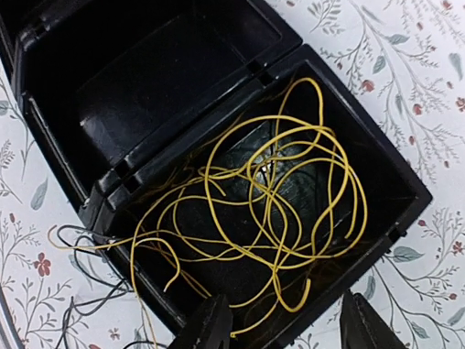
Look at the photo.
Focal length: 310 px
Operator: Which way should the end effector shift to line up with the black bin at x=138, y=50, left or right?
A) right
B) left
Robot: B) left
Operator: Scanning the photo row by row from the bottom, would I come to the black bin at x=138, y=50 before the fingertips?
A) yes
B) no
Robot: B) no
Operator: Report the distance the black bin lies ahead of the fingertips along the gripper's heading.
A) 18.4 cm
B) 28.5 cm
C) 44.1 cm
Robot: A) 18.4 cm
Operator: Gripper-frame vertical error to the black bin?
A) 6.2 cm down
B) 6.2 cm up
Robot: B) 6.2 cm up
